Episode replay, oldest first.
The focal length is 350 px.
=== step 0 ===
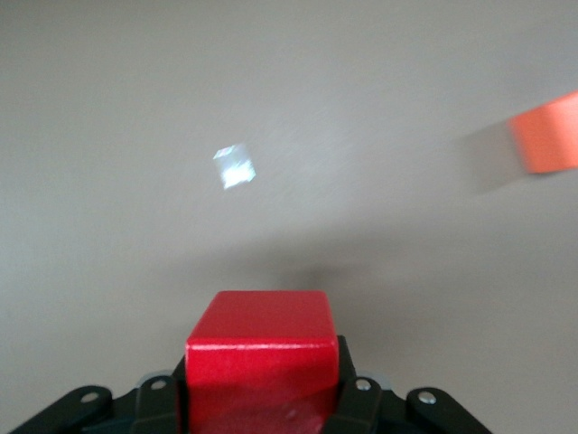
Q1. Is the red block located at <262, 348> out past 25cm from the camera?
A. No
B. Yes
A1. A.

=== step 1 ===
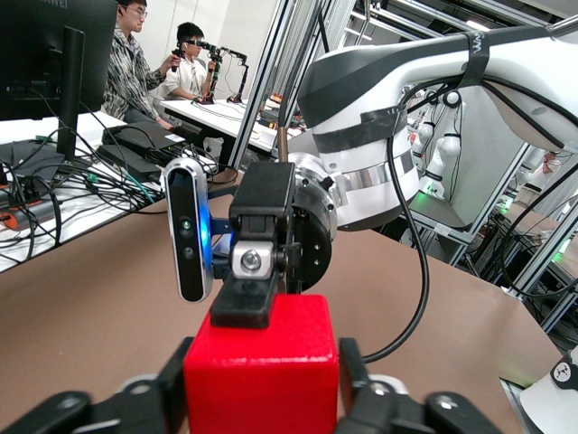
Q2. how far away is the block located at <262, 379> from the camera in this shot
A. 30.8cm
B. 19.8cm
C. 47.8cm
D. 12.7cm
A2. D.

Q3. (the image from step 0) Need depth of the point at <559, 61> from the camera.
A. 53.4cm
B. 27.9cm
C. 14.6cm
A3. B.

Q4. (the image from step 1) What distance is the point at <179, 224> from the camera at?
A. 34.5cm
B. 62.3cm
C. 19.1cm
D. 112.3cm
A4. C.

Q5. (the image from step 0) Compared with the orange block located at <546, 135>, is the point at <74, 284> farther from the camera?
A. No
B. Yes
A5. B.

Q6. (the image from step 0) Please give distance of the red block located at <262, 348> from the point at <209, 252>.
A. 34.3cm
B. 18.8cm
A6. B.

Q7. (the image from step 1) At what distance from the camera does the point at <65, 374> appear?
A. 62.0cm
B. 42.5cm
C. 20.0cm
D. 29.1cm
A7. B.

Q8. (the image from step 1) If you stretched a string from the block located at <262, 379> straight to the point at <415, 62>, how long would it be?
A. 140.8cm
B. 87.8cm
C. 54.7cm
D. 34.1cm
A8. D.

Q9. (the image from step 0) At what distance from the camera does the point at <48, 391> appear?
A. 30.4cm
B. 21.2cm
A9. A.

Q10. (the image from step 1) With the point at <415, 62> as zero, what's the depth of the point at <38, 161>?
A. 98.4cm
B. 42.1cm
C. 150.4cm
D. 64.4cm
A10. B.

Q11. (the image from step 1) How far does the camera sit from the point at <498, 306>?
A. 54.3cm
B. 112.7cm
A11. B.

